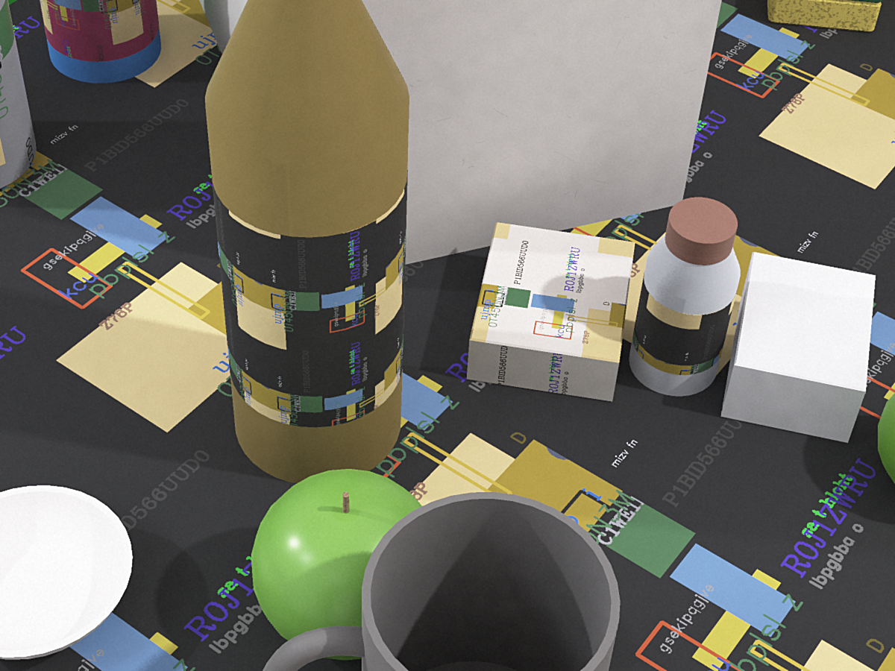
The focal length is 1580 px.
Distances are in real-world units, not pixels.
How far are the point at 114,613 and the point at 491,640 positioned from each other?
157 millimetres

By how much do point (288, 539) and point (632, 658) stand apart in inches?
6.01

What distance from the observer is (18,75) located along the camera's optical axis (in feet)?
2.600

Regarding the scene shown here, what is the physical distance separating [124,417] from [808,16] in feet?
1.589

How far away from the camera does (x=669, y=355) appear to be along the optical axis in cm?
72.2

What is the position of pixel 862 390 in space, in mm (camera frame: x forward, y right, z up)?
(699, 184, -24)

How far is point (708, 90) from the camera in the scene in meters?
0.903

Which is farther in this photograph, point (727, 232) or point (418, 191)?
point (418, 191)

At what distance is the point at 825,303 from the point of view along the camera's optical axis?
2.409ft

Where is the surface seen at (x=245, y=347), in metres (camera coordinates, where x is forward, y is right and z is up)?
(0.648, -0.083, -0.005)

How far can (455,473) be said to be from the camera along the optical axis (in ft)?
2.311

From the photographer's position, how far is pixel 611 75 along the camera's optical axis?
2.466ft

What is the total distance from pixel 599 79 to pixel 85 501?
0.309 metres

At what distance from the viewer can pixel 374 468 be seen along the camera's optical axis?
0.704 meters

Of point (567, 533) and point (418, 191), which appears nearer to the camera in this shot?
point (567, 533)

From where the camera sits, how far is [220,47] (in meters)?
0.909
